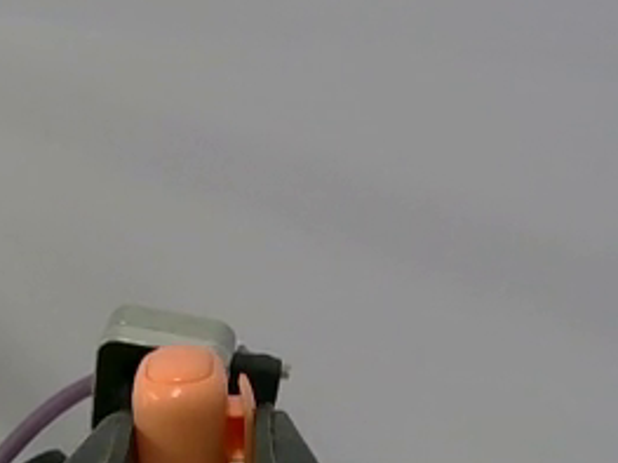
point (428, 109) depth from viewpoint: 68.1 cm
lens-to-point (292, 55) distance: 68.1 cm
real distance point (292, 55) to point (226, 196): 11.4 cm
distance camera to point (468, 349): 71.3 cm
depth reading for point (318, 83): 68.3 cm
